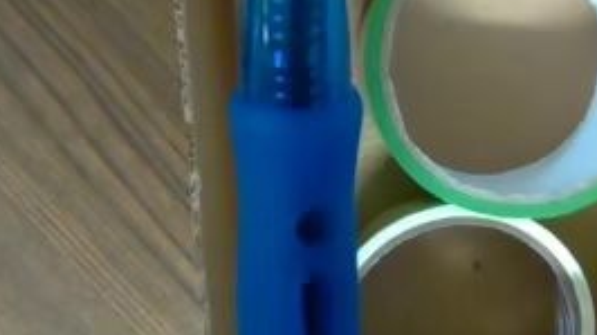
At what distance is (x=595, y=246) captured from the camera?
0.260 metres

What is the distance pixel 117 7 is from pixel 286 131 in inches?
7.79

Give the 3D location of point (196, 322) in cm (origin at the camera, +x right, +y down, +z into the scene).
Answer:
(-3.8, 5.8, 26.8)

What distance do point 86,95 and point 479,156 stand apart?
139mm

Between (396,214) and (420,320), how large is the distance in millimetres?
48

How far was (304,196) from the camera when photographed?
0.245ft

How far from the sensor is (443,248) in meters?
0.262

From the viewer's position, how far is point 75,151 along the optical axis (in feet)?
0.857

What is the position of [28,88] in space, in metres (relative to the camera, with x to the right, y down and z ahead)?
(-0.094, -0.027, 0.259)

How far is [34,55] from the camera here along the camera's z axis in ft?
0.845

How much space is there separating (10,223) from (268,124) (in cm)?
21.8

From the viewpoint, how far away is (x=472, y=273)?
0.263 meters

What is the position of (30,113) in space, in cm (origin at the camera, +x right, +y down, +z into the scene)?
(-9.4, -1.8, 26.0)

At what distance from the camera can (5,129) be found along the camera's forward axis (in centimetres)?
26.1

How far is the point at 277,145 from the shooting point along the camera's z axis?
74 millimetres

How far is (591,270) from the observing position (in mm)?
260

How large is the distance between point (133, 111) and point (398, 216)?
0.099 meters

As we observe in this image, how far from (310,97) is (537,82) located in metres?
0.200
